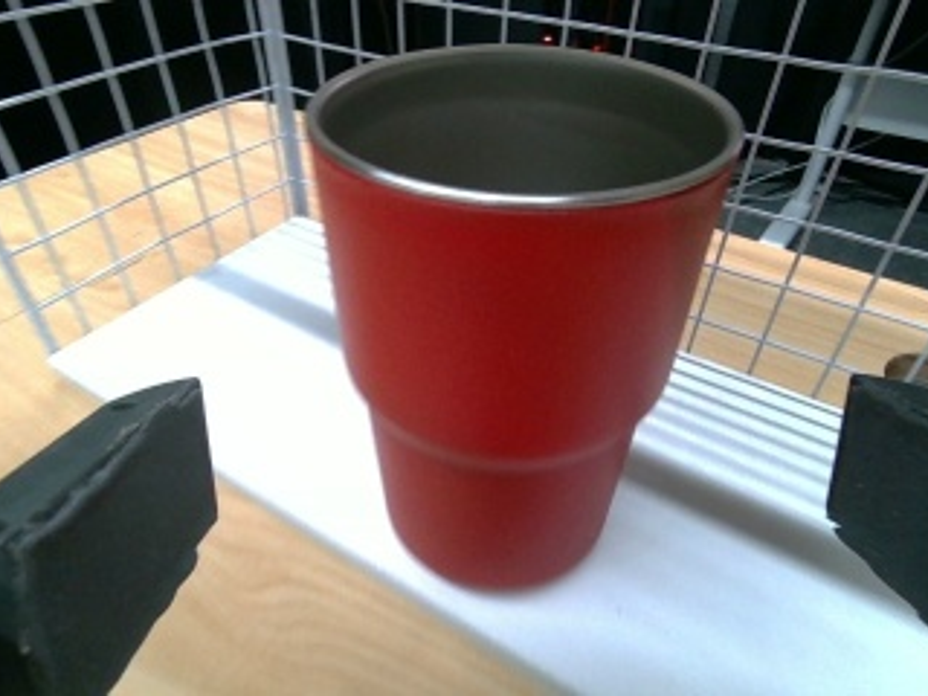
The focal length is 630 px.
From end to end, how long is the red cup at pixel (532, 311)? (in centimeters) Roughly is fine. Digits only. 14
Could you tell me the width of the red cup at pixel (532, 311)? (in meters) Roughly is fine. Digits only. 0.08
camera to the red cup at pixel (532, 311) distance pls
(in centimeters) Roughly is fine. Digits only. 11
